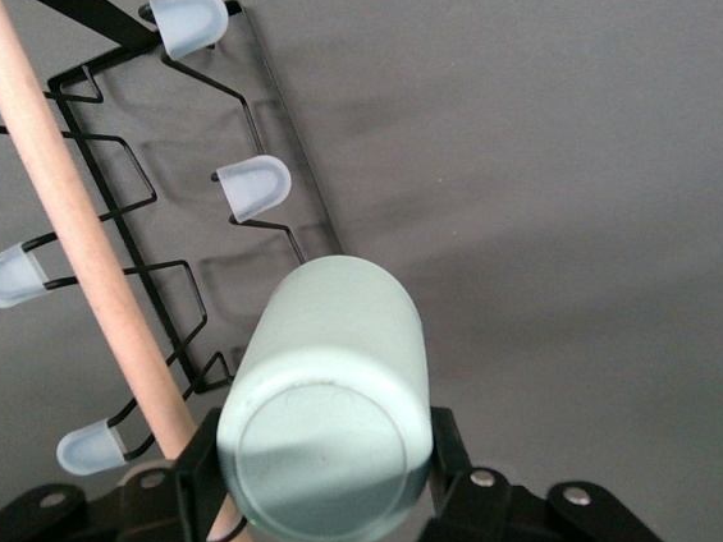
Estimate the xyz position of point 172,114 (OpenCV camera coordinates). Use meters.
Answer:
(-0.122, -0.101, 0.315)

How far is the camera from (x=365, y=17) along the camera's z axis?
1.023 ft

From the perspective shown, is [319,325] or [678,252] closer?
[319,325]

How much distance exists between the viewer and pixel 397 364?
12.9 centimetres

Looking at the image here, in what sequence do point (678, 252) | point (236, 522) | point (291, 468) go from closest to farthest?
point (291, 468) → point (236, 522) → point (678, 252)

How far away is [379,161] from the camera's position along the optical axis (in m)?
0.331

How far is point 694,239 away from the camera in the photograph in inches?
14.10

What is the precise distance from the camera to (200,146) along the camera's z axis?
0.320 meters

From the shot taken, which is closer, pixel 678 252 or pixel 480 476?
pixel 480 476

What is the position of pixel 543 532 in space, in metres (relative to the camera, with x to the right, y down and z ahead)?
(0.038, 0.054, 0.103)

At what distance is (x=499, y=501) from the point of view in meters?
0.107

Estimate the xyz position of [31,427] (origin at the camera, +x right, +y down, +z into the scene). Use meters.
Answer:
(-0.237, 0.113, 0.349)

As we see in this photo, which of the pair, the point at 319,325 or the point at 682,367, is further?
the point at 682,367

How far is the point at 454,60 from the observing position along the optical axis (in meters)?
0.321

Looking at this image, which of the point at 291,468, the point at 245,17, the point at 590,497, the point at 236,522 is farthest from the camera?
the point at 245,17

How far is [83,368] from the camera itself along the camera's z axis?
0.344 meters

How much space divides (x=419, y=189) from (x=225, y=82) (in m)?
0.144

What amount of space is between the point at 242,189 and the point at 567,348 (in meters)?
0.284

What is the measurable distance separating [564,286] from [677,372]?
11.6cm

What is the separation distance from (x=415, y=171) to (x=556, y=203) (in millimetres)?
102

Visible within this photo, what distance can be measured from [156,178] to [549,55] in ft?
0.891

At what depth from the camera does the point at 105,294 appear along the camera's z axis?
0.153 m

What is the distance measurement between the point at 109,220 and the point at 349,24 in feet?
0.665
